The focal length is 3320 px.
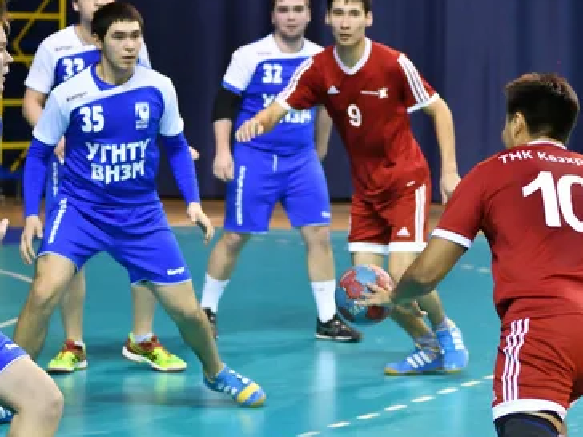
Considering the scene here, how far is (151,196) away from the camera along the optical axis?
48.0ft

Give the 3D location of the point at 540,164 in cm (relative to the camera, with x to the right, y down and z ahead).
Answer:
(71, -15, 942)

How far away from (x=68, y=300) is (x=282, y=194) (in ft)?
8.96

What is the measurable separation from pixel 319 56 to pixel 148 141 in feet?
5.59

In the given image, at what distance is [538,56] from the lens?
3109cm

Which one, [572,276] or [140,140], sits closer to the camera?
[572,276]

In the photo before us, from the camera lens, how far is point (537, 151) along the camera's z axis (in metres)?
9.54

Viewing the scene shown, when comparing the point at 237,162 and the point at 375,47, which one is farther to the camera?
the point at 237,162

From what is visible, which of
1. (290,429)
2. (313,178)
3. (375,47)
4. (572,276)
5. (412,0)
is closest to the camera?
(572,276)

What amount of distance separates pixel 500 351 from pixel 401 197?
6.68 meters

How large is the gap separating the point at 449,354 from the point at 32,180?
2.60 meters

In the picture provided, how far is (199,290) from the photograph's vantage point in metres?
21.0

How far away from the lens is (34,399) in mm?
9459

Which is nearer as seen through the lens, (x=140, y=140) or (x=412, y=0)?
(x=140, y=140)

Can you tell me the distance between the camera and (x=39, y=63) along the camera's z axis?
647 inches

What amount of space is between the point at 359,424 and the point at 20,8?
2022 centimetres

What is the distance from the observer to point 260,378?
15738 millimetres

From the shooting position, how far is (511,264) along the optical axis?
9388 mm

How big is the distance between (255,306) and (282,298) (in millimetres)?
613

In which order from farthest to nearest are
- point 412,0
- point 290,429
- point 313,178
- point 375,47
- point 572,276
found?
point 412,0, point 313,178, point 375,47, point 290,429, point 572,276

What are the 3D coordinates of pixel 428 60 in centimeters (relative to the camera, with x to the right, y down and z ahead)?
(132, -153, 3203)

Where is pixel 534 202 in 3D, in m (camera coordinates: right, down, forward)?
(0.68, -0.05, 9.32)

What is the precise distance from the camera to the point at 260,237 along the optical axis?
87.1 ft
